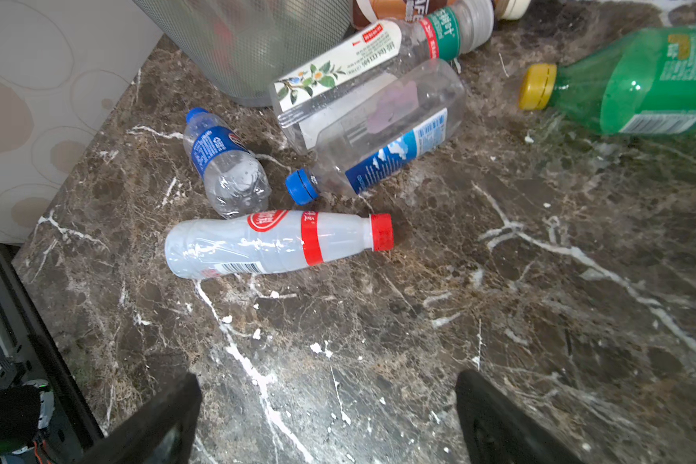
Whether the bottle at (x=635, y=88) is to the gripper's right. Return a boolean.

true

how much further does the gripper need to advance to be level with the bottle at (x=635, y=88)
In cm, please. Use a full sentence.

Along the tool axis, the bottle at (x=635, y=88) sits beyond the tool tip by 12.5 cm.

How much do I need to move up or down, in my own frame, to center the gripper on the bottle at (x=635, y=88)? In cm, please. Use a full sentence.

According to the wrist camera, the bottle at (x=635, y=88) sits relative to the claw's center line at 8.9 cm up.

